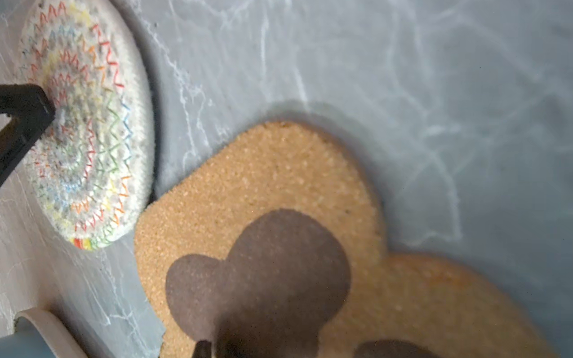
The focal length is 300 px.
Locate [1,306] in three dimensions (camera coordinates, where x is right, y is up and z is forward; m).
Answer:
(-0.240, -0.102, 0.209)

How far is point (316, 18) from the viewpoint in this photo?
74mm

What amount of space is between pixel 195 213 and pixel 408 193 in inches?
2.27

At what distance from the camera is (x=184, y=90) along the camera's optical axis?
0.306 ft

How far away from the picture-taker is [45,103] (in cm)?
11.2

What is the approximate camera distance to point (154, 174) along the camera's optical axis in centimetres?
10.5

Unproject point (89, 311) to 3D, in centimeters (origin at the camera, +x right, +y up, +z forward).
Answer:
(-10.5, -6.7, 14.2)

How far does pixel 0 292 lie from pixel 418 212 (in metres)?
0.303

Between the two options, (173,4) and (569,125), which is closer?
(569,125)

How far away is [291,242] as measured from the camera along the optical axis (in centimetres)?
8.0

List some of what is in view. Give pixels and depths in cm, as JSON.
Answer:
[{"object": "paw-shaped cork coaster", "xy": [265, 174], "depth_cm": 8.0}]

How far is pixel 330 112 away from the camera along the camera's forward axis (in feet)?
0.252

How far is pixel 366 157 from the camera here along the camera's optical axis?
7.5 cm

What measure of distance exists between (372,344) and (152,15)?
10.9 cm

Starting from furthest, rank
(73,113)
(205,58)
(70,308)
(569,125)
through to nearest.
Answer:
1. (70,308)
2. (73,113)
3. (205,58)
4. (569,125)

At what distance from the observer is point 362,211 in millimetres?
72

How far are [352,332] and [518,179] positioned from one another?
44mm
